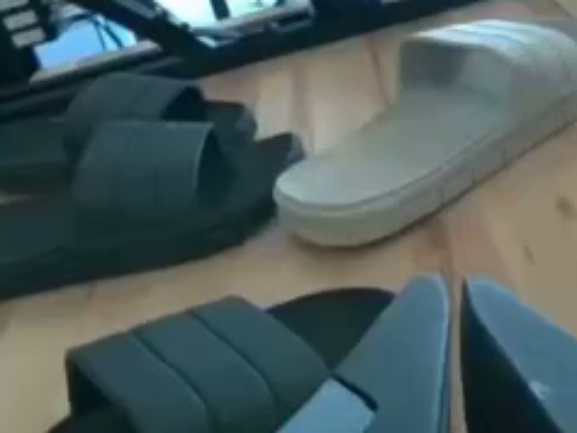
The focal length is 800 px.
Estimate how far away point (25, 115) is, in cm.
75.2
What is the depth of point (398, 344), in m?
0.083
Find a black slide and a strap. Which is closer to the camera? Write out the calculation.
Black slide: pixel (164, 203), depth ≈ 45.1 cm
Strap: pixel (120, 96), depth ≈ 54.8 cm
Comparison: 45.1 < 54.8
Answer: black slide
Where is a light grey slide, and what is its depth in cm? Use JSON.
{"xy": [493, 76], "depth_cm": 47.8}
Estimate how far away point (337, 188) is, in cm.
43.6
